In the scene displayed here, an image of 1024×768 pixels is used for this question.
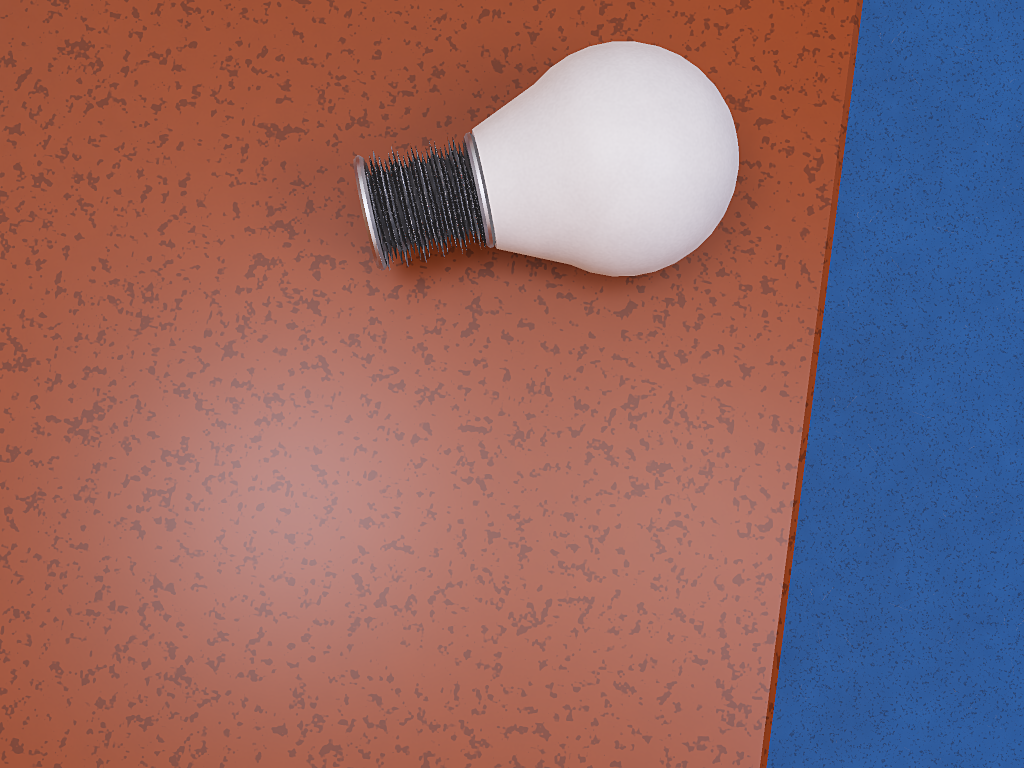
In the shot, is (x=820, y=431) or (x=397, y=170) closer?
(x=397, y=170)

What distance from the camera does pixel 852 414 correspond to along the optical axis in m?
1.127

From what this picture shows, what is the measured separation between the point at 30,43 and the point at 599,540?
17.9cm

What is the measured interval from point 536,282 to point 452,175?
4.1 cm

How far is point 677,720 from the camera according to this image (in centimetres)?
27.9

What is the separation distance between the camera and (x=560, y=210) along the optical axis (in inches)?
9.88

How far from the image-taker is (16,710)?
279mm

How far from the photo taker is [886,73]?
116.2 centimetres

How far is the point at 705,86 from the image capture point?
0.831 ft

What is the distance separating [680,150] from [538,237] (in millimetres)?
34

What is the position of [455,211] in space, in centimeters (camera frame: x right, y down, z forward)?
(-1.2, -3.6, 25.9)

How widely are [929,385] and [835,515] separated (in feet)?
0.486

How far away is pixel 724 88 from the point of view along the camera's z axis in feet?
0.969

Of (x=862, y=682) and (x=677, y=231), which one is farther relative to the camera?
(x=862, y=682)

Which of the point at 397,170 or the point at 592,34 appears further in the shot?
the point at 592,34

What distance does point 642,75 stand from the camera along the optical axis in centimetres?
24.7

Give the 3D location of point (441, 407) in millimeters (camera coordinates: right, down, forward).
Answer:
(-16, 5, 287)
